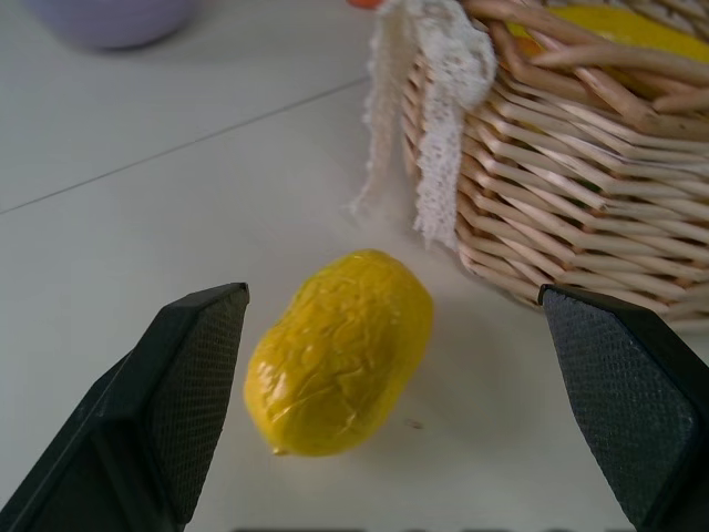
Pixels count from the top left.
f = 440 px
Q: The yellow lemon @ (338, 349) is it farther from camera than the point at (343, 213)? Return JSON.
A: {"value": false}
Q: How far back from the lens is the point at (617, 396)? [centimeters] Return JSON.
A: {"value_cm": 7.3}
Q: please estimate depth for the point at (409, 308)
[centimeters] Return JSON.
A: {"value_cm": 14.6}
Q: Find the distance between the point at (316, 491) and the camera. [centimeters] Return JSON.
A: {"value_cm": 14.1}
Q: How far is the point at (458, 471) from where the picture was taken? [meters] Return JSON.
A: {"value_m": 0.143}
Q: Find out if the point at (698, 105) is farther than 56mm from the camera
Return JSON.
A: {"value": true}
